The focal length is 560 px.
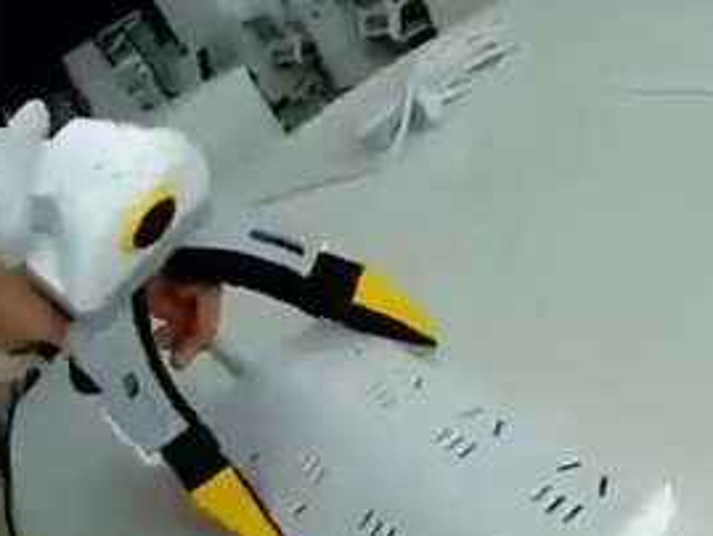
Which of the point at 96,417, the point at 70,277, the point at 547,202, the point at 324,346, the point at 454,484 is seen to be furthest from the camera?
the point at 96,417

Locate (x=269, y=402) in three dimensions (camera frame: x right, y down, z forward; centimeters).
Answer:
(-4.2, 6.2, 25.9)

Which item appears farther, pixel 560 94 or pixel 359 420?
pixel 560 94

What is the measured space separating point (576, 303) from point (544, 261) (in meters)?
0.043

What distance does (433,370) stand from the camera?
22.7cm

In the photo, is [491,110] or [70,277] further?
[491,110]

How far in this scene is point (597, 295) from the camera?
0.801ft

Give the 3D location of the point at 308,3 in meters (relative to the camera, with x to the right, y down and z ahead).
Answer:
(-0.380, -1.818, 3.538)

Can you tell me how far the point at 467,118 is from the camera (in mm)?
506

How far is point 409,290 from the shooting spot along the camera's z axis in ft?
1.062

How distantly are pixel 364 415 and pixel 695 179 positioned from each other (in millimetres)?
227

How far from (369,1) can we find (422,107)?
3.091m

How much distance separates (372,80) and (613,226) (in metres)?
0.611

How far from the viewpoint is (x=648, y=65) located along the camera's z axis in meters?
0.436

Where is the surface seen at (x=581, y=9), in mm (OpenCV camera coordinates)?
(288, -379, 684)

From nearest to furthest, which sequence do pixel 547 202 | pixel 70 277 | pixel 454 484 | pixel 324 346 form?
1. pixel 454 484
2. pixel 70 277
3. pixel 324 346
4. pixel 547 202

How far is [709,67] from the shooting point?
387mm

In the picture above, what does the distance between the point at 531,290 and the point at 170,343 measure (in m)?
0.183

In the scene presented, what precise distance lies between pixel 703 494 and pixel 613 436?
0.140ft

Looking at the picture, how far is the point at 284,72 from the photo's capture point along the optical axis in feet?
13.136

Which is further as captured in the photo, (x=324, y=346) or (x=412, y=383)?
(x=324, y=346)

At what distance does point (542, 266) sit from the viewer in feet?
0.921

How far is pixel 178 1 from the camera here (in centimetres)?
399.3
